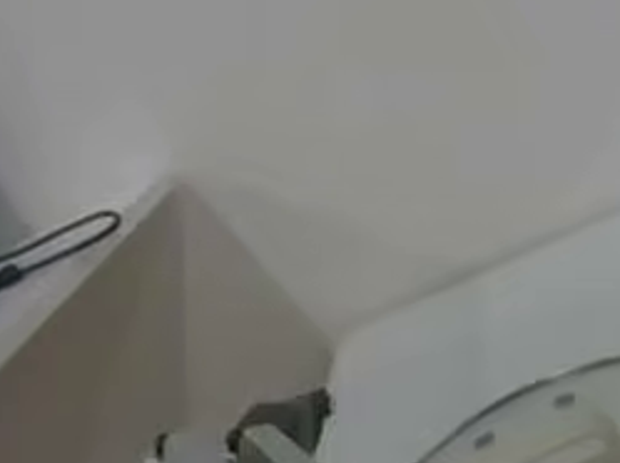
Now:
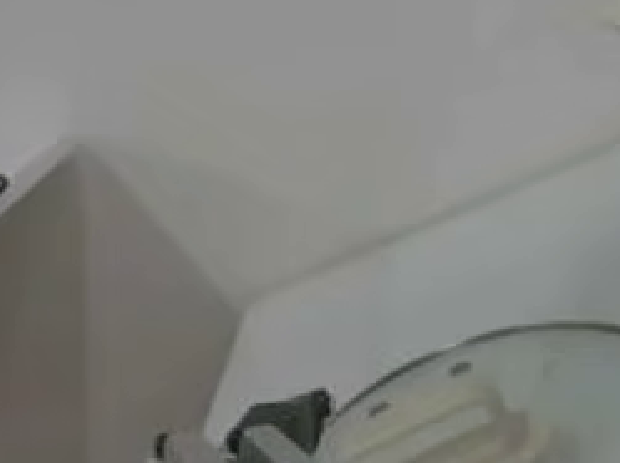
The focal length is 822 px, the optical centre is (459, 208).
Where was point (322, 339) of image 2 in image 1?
[419, 370]
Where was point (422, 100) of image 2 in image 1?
[512, 131]
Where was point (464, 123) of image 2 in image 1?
[554, 152]
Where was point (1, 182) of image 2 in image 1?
[114, 219]
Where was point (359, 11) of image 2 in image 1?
[450, 44]
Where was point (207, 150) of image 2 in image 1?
[302, 184]
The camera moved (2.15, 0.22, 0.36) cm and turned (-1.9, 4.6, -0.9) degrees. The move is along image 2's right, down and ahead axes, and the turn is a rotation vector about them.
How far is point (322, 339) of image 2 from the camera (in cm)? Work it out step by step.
Same point in image 1: (419, 370)
Lens distortion: small
Without the rotation = (419, 370) rotated by (1.9, -4.6, 0.9) degrees = (351, 342)
Disparity in x = 351 − 322 = 29 px
Pixels from centre = 351 − 459 = -108 px
Depth = (focal length × move right − pixels from centre × move ahead) ÷ disparity = (822 × 2.15 − (-108) × 0.36) ÷ 29 = (1767.3 − (-38.88)) ÷ 29 = 1806.18 ÷ 29 = 62.3 cm
